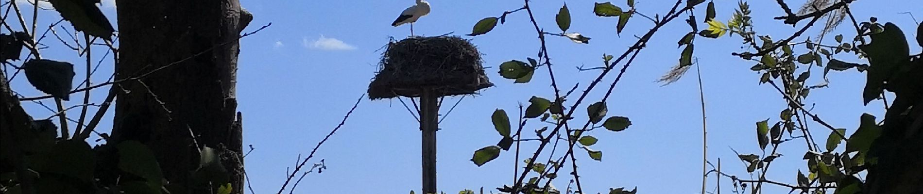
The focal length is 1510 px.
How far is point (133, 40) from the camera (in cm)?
334.1
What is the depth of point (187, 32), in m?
3.283
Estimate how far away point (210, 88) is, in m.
3.338
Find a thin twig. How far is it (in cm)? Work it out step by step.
Location: (156, 69)
Edges: (21, 100), (270, 25)
Span in pixels = sqrt((270 - 21)^2 + (100 - 25)^2) = 260 px
Actual span: about 50.6 cm
Distance = focal length * actual span / span in pixels = 1510 * 50.6 / 260 = 293.9 cm
